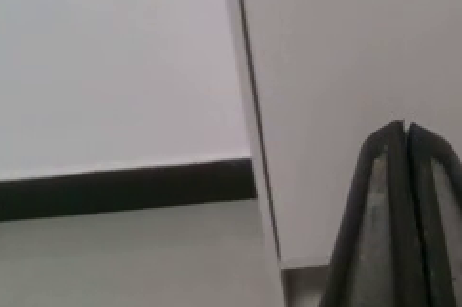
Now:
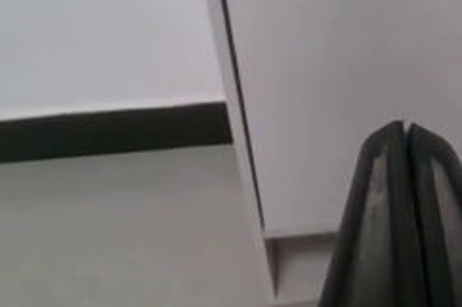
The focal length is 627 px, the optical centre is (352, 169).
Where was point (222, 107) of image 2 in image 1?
[245, 161]
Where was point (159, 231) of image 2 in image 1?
[183, 276]
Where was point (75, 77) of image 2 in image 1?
[111, 136]
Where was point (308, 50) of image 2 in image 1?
[320, 91]
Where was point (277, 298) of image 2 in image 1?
out of view
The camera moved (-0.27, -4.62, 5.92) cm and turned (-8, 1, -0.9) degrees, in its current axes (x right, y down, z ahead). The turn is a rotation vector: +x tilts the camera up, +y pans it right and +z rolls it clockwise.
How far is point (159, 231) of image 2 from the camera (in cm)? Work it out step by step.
Match in image 1: (183, 276)
Lens distortion: small
Corrected for the turn = (183, 276) rotated by (8, -1, 0.9) degrees = (173, 185)
Disparity in y = 185 − 231 = -46 px
Pixels from centre = 185 − 169 = 16 px
Depth = (focal length × move down − pixels from centre × move ahead) ÷ disparity = (627 × (-4.62) − 16 × 5.92) ÷ (-46) = (-2896.74 − 94.72) ÷ (-46) = -2991.46 ÷ (-46) = 65.0 cm
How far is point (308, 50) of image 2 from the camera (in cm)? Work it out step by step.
Match in image 1: (320, 91)
Lens distortion: small
Corrected for the turn = (320, 91) rotated by (8, -1, 0.9) degrees = (310, -1)
Disparity in y = -1 − 50 = -51 px
Pixels from centre = -1 − 169 = -170 px
Depth = (focal length × move down − pixels from centre × move ahead) ÷ disparity = (627 × (-4.62) − (-170) × 5.92) ÷ (-51) = (-2896.74 − (-1006.4)) ÷ (-51) = -1890.34 ÷ (-51) = 37.1 cm
